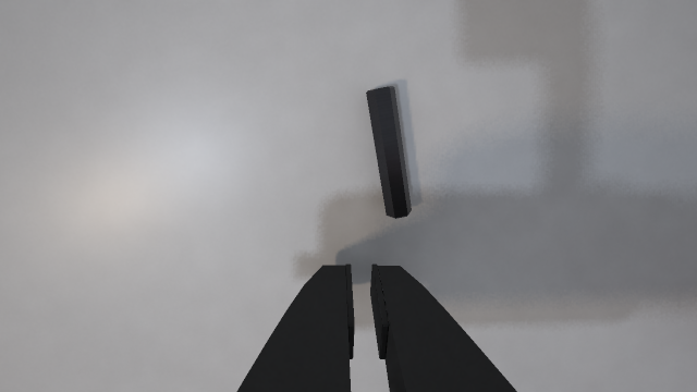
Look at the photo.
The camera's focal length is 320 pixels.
Query: depth of the surface at (162, 192)
Result: The camera is 11.5 cm from the surface at (162, 192).
Query: The surface at (249, 105) — depth?
Result: It's roughly 10.9 cm from the lens.
Query: Let me know the depth of the surface at (438, 72).
Result: About 10.9 cm from the camera.
Query: What's the camera's distance to the surface at (363, 119)?
Result: Somewhere near 11.2 cm.
